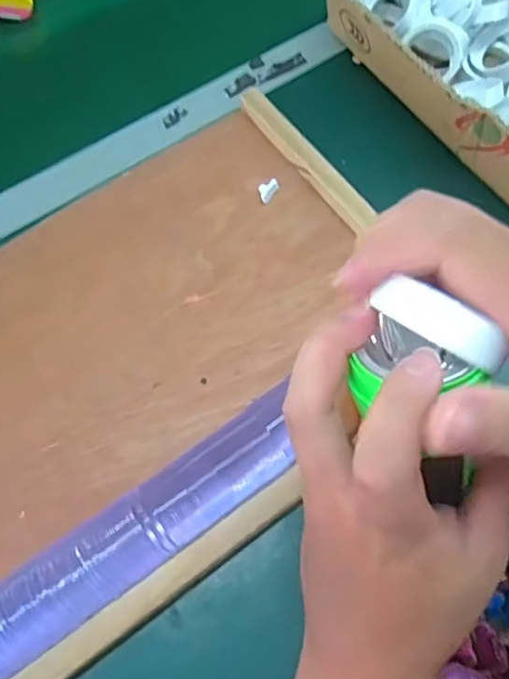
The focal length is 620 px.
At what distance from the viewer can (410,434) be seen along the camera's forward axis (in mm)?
191

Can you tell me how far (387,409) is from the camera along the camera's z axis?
0.639 ft

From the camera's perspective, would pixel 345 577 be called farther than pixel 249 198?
No

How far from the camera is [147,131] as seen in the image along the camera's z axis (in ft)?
1.78

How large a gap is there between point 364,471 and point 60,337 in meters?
0.32

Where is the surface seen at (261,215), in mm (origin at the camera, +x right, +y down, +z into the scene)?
(6, -101, 497)

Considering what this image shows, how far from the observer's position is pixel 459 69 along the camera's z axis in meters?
0.52

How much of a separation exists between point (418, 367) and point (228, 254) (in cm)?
30.3

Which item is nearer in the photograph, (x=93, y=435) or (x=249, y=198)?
(x=93, y=435)

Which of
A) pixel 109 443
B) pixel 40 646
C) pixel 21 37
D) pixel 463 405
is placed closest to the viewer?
pixel 463 405

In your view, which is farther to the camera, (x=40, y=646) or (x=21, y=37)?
(x=21, y=37)

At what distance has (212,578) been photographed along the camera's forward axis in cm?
40.4

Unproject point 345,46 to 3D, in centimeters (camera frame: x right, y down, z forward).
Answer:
(8.6, -27.6, 56.1)

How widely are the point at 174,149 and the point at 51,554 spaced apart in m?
0.33

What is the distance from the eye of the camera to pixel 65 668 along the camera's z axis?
0.37m

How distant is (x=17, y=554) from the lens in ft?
1.33

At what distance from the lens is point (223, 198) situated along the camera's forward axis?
1.661 ft

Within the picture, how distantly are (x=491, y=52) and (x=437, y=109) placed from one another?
0.409 feet

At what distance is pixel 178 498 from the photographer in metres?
0.37

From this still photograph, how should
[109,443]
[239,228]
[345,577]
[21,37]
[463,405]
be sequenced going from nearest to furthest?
[463,405] → [345,577] → [109,443] → [239,228] → [21,37]

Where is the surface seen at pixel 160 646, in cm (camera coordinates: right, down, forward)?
(-5.6, 18.2, 39.6)

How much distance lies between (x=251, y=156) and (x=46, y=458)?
0.28 metres

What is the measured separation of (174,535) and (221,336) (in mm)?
143
